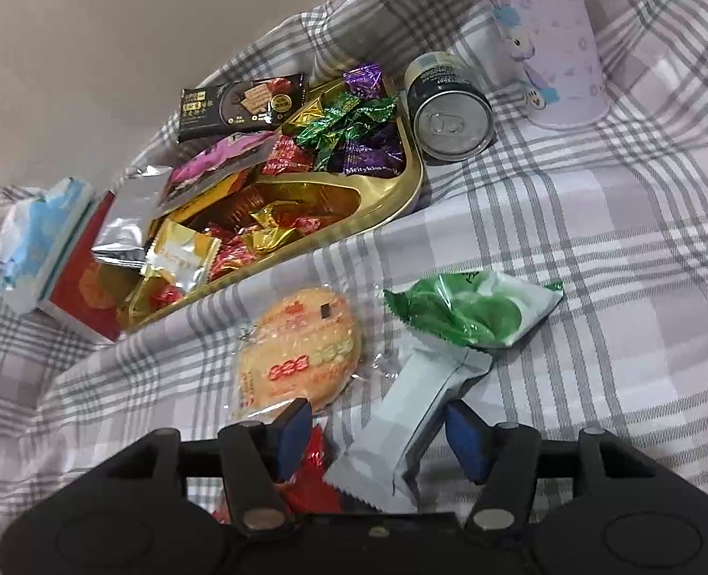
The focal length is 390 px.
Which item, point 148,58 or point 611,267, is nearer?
point 611,267

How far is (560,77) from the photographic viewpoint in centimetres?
20.0

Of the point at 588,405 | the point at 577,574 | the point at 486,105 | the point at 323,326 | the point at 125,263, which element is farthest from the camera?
the point at 125,263

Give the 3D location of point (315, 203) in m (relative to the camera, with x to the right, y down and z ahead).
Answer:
(-0.026, -0.056, 0.257)

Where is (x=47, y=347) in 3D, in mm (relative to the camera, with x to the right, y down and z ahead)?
(-356, 61, 347)

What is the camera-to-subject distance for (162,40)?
0.307m

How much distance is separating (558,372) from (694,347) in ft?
0.205

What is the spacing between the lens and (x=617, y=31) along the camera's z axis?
0.195m

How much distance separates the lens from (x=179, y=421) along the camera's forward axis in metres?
0.241

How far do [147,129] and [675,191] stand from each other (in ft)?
1.592

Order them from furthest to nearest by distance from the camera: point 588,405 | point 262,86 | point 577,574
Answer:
point 262,86
point 588,405
point 577,574

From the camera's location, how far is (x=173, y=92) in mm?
355

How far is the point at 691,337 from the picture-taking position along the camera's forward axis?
0.115m

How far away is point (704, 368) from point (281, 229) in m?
0.243

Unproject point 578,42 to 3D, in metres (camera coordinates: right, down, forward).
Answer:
(0.136, -0.158, 0.182)

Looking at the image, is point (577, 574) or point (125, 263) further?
point (125, 263)

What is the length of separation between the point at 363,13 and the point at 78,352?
0.449 m

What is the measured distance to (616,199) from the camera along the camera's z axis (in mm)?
168

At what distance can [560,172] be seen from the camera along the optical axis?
0.192 m

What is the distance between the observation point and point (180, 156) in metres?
0.364

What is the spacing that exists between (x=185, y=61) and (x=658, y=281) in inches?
17.06
